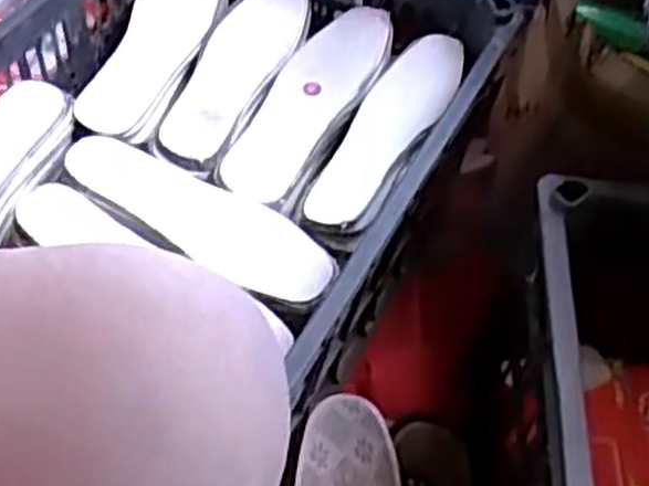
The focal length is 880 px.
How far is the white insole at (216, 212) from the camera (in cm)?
64.7
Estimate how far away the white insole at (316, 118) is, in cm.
71.4
